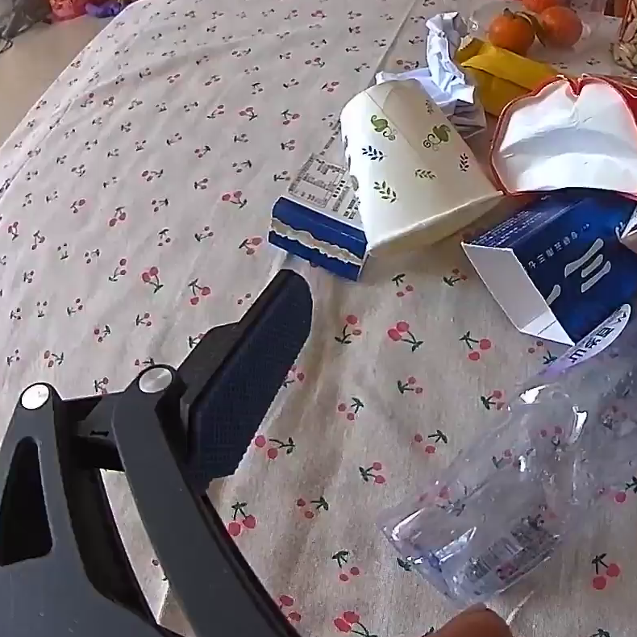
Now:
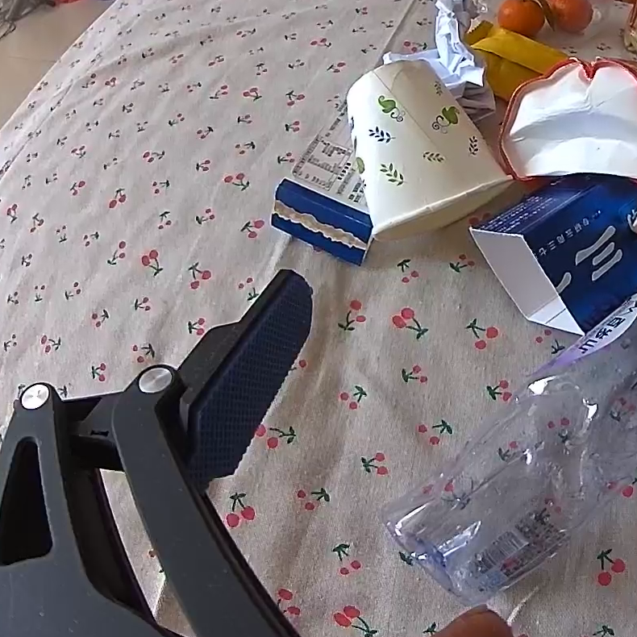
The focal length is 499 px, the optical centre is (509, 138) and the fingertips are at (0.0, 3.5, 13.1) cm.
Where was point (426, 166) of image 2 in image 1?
[418, 183]
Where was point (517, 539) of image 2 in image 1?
[512, 545]
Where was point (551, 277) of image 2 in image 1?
[541, 290]
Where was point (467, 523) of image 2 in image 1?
[462, 529]
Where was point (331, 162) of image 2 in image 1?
[326, 180]
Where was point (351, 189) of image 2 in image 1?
[345, 206]
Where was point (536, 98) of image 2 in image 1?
[525, 115]
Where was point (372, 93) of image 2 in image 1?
[364, 112]
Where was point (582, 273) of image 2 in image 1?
[571, 285]
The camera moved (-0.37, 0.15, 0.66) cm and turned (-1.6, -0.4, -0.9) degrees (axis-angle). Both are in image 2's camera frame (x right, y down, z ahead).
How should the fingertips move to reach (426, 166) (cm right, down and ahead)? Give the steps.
Same point in image 1: (418, 183)
Lens distortion: small
Corrected for the turn = (418, 183) rotated by (1.6, 0.4, 0.9) degrees = (421, 168)
Disparity in x = 421 - 426 = -5 px, too small to triangulate
Depth by eye ≈ 23.7 cm
Right of the camera = (x - centre x) × depth / focal length = (426 - 509) × 23.7 / 499 = -3.9 cm
Down from the camera = (y - centre y) × depth / focal length = (166 - 138) × 23.7 / 499 = 1.3 cm
From the fingertips = (right, down, depth) - fingertips = (-3.9, 1.3, 23.7) - (0.0, 3.5, 13.1) = (-3.9, -2.2, 10.6) cm
Between the fingers? no
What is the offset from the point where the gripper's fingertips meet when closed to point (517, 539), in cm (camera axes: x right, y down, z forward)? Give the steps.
Same point in image 1: (512, 545)
Lens distortion: too large to triangulate
Depth by eye ≈ 15.3 cm
Right of the camera ≈ 0.3 cm
Down from the camera ≈ 16.3 cm
From the fingertips = (right, down, depth) - fingertips = (0.3, 16.3, 15.3) - (0.0, 3.5, 13.1) = (0.3, 12.8, 2.2) cm
Between the fingers? no
